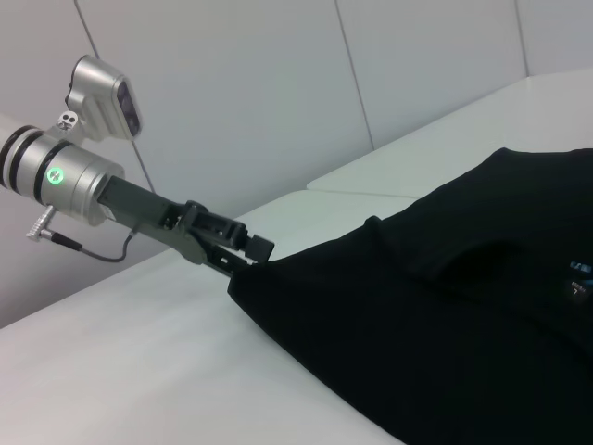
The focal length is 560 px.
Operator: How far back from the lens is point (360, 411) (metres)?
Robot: 0.329 m
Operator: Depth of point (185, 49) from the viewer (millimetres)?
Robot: 842 mm
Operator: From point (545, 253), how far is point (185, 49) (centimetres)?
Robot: 61.1 cm
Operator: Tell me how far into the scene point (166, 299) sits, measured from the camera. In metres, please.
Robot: 0.615 m
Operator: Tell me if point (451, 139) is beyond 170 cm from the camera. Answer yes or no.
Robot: No
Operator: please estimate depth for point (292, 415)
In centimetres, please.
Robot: 34.7 cm
